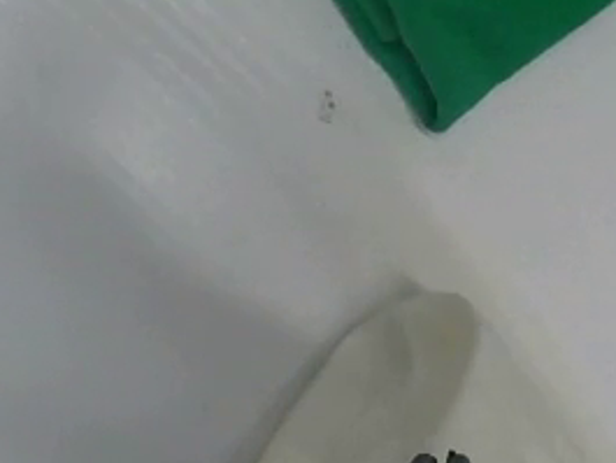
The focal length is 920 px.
Which is farther from the spot the photo was taken from, the surface at [582, 431] or the surface at [419, 47]?

surface at [582, 431]

Estimate how far from the lens the surface at [10, 289] is. Give it in cm. Round it. Just the number.

22

Along the viewing direction, how far away is the surface at [184, 447]? Give it in cm. Round it. Just the number.

23

camera to the surface at [391, 77] distance pls
Give it in cm. Round it. Just the number.

24

So how far away from us is the surface at [484, 340] in this picture? Give it in cm. Round it. Just the number.

25

Report the depth value at the surface at [484, 343]. Give it in cm. Round it. Just the number.

25

The surface at [184, 447] and the surface at [10, 289]: distance? Give it in cm. Round it. Just the number.

6

how far the surface at [419, 47] from the surface at [582, 431]
Give it in cm. Round it. Just the number.

13

